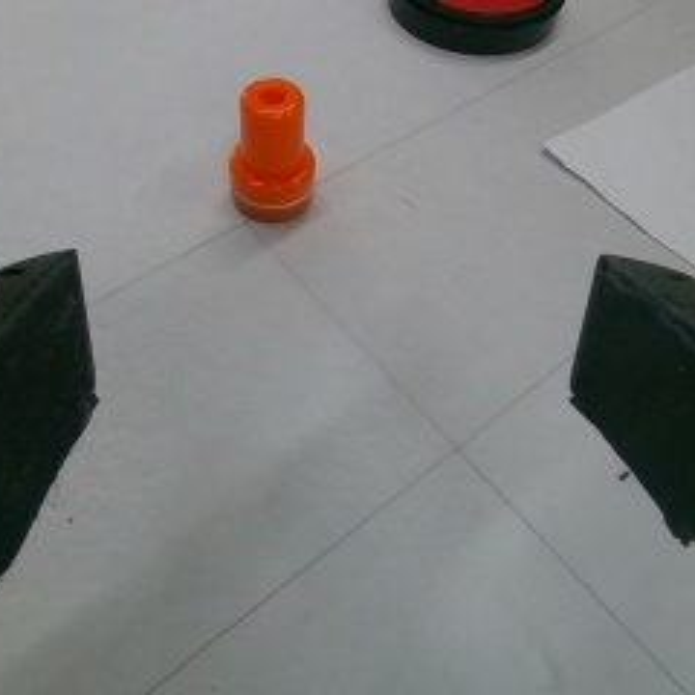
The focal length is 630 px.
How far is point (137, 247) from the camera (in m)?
0.184
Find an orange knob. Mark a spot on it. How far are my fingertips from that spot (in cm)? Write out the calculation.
Where the fingertips would meet: pixel (320, 320), depth: about 10.8 cm
Orange knob: pixel (273, 154), depth: about 17.6 cm
Forward = object depth - fingertip depth = 17.6 - 10.8 = 6.8 cm
Right of the fingertips: about -1.0 cm
Down from the fingertips: about -4.9 cm
Distance = sqrt(forward^2 + right^2 + down^2) = sqrt(6.8^2 + (-1.0)^2 + (-4.9)^2) = 8.4 cm
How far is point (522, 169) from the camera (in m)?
0.207
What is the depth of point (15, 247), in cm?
18.2
